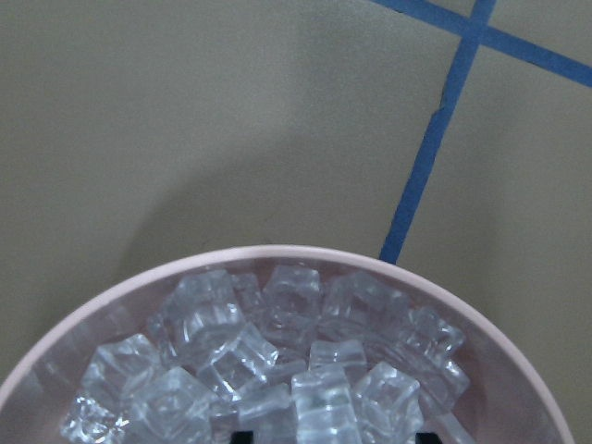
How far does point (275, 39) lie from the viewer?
218mm

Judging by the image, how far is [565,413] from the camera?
0.773ft

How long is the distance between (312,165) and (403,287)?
93 mm

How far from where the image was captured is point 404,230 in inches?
8.91

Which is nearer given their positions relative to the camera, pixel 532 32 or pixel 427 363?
pixel 427 363

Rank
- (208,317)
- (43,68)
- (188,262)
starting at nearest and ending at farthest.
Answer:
1. (188,262)
2. (208,317)
3. (43,68)

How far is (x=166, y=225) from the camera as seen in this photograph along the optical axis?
0.223m

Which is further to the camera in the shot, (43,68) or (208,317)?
(43,68)

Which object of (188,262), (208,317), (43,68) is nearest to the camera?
(188,262)

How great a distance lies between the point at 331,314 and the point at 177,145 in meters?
0.118

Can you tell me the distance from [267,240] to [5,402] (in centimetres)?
12.9

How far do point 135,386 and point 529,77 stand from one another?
0.239 metres

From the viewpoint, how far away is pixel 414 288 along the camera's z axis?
0.438 feet

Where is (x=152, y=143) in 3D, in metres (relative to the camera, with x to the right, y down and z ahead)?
(-0.075, -0.040, 0.220)

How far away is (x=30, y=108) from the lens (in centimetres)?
21.7

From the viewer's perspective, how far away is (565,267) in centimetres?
23.0

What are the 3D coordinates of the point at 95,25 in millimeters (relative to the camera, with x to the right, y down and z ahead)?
(-102, -99, 215)

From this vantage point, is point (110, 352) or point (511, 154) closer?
point (110, 352)

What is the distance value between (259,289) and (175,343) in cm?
3.9

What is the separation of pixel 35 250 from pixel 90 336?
99 millimetres

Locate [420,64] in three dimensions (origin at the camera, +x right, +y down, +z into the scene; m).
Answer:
(0.064, -0.081, 0.221)

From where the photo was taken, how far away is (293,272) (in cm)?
17.7

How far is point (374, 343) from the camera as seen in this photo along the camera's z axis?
0.570ft
